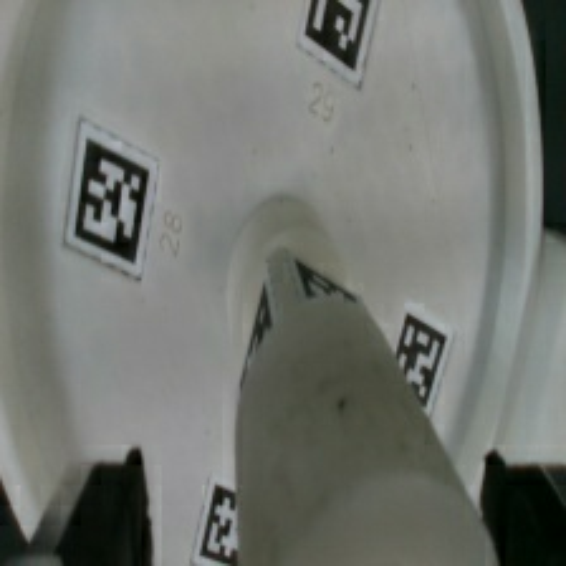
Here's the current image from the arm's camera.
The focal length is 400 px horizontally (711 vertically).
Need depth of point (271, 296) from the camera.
10.3cm

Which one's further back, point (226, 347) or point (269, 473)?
point (226, 347)

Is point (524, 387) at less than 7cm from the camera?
no

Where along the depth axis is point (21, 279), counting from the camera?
13.1cm

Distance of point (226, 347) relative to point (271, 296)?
5.4cm

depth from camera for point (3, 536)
15.5cm

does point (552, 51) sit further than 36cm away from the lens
no

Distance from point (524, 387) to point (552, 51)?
7.8cm

